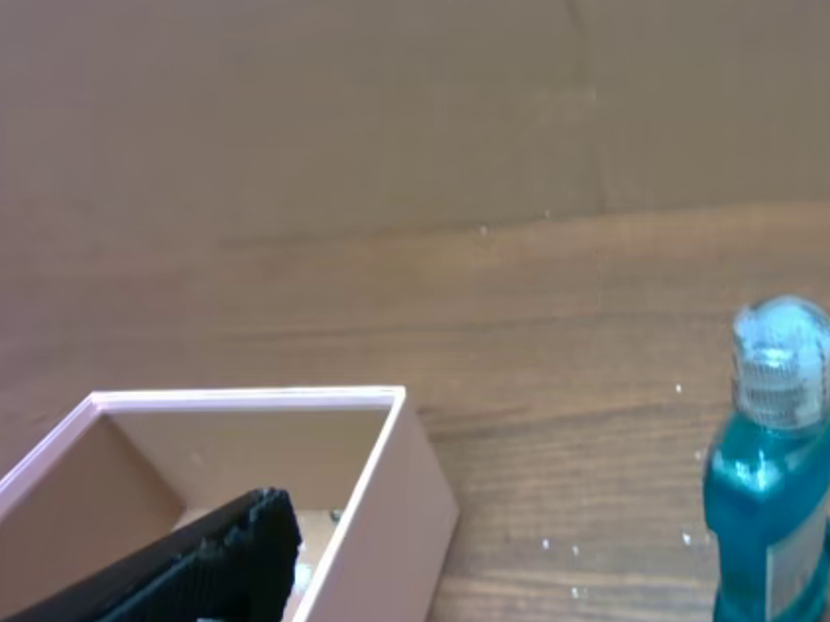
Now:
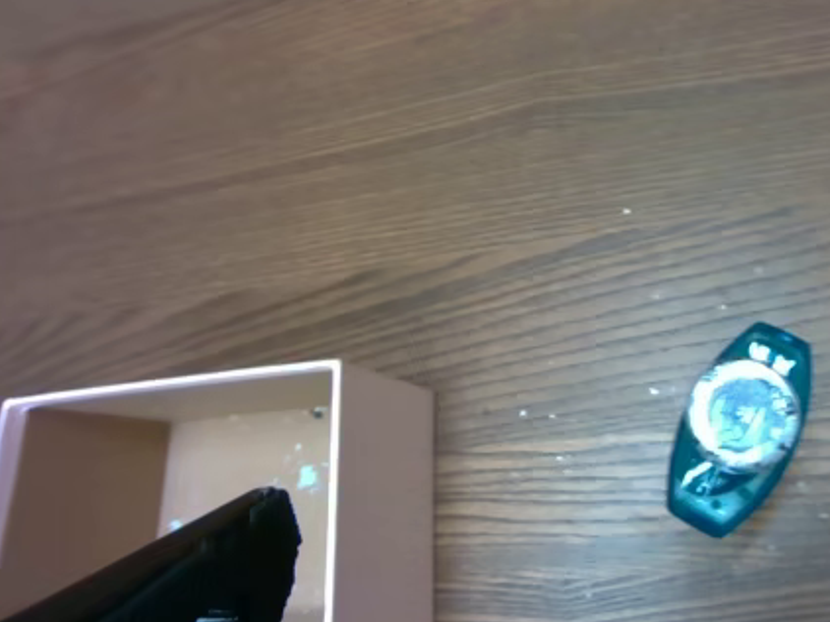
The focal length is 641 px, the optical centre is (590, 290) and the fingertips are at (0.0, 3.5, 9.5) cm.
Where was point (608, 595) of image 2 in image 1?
out of view
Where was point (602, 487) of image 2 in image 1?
out of view
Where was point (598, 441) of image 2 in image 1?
[621, 580]
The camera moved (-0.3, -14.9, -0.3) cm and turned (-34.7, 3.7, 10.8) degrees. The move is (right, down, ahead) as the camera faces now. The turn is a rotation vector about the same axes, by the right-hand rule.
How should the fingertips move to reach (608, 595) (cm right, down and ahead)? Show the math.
In image 1: out of view, so can't triangulate
Estimated depth ~ 33.1 cm
Right of the camera ~ 1.0 cm
Down from the camera ~ 15.9 cm
Offset = (right, down, depth) - fingertips = (1.0, 15.9, 33.1) - (0.0, 3.5, 9.5) = (1.0, 12.4, 23.6) cm
Between the fingers? no
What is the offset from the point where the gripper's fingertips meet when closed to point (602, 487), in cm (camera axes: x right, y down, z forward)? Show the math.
In image 1: out of view, so can't triangulate
Estimated depth ~ 34.7 cm
Right of the camera = (x - centre x) * depth / focal length = (602 - 590) * 34.7 / 641 = 0.6 cm
Down from the camera = (y - centre y) * depth / focal length = (487 - 290) * 34.7 / 641 = 10.7 cm
Offset = (right, down, depth) - fingertips = (0.6, 10.7, 34.7) - (0.0, 3.5, 9.5) = (0.6, 7.2, 25.2) cm
Between the fingers? no
